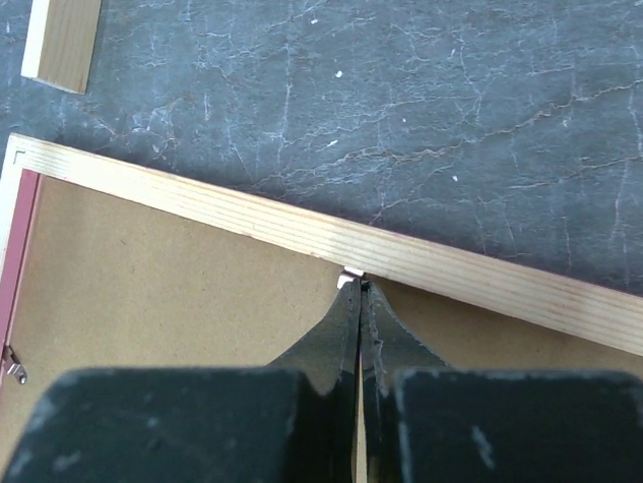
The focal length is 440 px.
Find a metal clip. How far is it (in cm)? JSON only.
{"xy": [16, 370], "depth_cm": 22.2}
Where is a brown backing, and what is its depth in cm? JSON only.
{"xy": [153, 290], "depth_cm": 19.2}
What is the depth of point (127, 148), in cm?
21.3
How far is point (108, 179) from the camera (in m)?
0.190
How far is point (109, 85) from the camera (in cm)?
21.9
